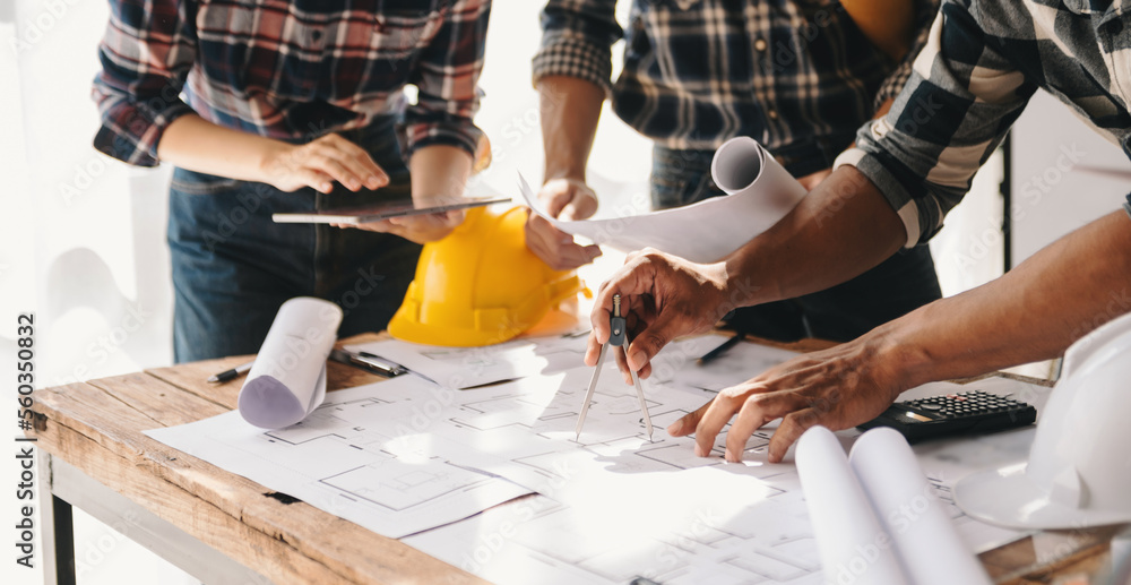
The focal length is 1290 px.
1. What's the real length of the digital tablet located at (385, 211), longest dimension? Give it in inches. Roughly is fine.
10 inches.
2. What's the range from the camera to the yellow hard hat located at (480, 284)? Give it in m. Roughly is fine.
1.50 metres.
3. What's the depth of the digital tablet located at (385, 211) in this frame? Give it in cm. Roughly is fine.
138 centimetres.
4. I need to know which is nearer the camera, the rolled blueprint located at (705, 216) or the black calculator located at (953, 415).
The black calculator.
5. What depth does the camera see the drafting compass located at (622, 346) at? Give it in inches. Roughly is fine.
47 inches.
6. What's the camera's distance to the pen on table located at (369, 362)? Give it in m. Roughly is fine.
1.38 metres.
